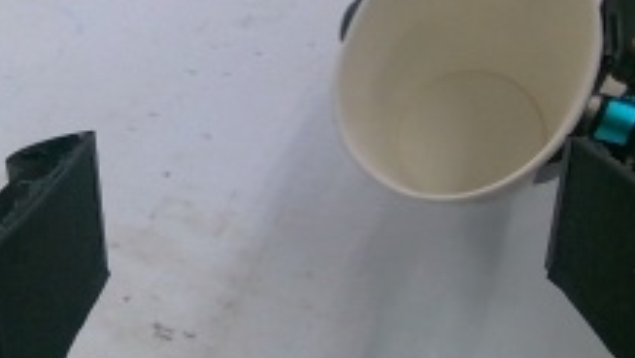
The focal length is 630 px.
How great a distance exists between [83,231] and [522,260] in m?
0.216

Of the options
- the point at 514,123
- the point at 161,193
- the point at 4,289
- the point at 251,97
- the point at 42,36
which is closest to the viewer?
the point at 4,289

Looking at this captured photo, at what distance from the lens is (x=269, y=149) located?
305mm

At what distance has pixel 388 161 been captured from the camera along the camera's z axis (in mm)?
183

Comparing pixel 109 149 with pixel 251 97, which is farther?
pixel 251 97

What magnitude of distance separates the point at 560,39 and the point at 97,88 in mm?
241

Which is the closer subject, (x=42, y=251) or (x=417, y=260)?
(x=42, y=251)

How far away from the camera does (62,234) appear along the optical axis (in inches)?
3.36

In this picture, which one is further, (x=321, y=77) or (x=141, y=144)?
(x=321, y=77)

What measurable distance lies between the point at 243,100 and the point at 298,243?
0.333ft

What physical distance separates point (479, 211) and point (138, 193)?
152 mm

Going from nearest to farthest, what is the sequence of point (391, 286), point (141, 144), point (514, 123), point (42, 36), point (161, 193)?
1. point (514, 123)
2. point (391, 286)
3. point (161, 193)
4. point (141, 144)
5. point (42, 36)

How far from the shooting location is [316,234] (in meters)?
0.269

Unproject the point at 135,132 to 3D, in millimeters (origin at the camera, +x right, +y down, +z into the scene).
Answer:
(-90, -23, 306)

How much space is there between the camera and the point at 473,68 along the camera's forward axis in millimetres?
190

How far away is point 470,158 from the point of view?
0.605 ft

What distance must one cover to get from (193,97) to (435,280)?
0.518 feet

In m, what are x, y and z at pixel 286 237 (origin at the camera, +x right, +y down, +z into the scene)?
(-0.013, 0.024, 0.266)

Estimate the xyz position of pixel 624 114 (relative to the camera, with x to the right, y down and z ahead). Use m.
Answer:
(0.089, -0.019, 0.191)

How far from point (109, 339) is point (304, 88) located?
0.175 metres

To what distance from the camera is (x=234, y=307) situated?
0.239m

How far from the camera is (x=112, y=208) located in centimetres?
26.9

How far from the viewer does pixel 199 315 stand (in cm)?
23.5
